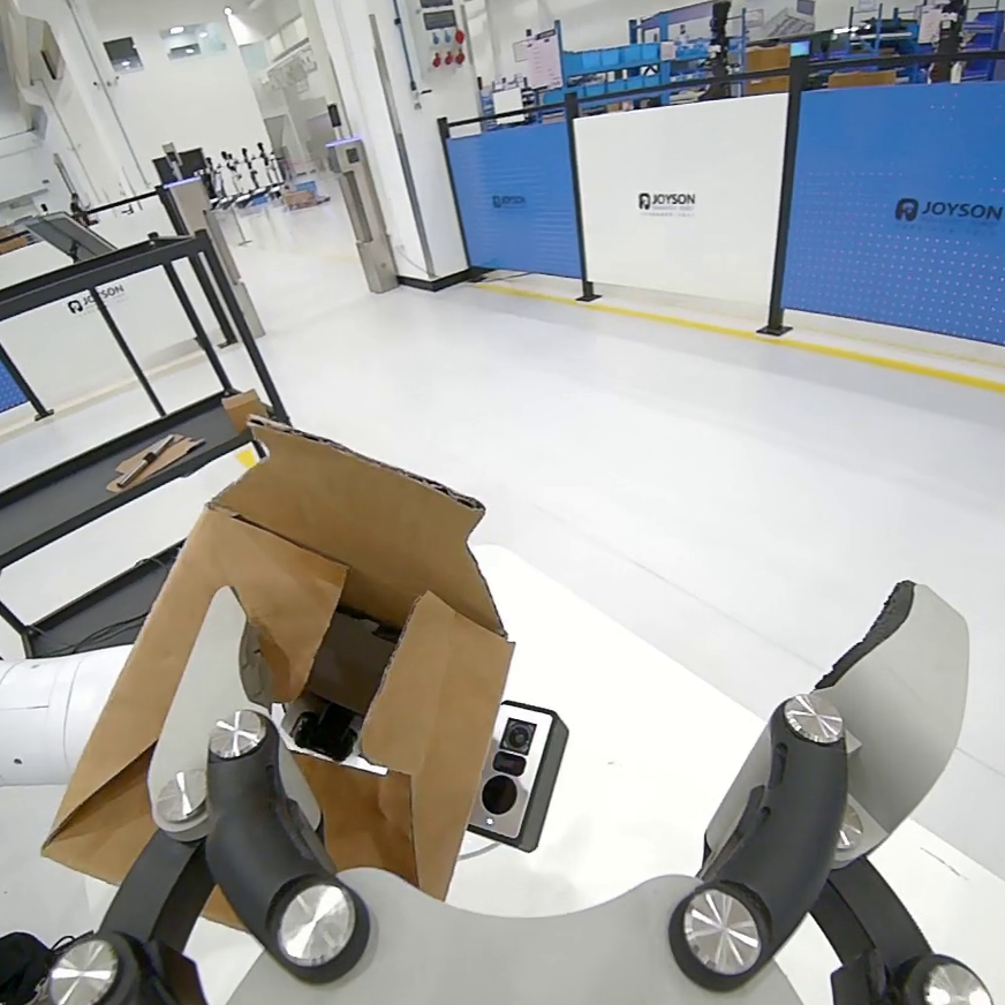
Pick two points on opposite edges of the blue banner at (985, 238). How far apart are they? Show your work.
Actual span ≈ 88.5 cm
Edge pixels: (975, 339), (1003, 81)
Apparent span = √((1003 − 975)² + (339 − 81)²) = 260 px
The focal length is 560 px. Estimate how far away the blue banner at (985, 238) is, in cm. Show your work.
Depth = focal length × actual span / apparent span = 560 × 88.5 / 260 = 190.6 cm
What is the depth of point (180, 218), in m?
3.28
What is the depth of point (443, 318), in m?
3.67
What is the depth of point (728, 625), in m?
1.39
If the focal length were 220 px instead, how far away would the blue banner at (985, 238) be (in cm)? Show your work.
Depth = focal length × actual span / apparent span = 220 × 88.5 / 260 = 74.9 cm
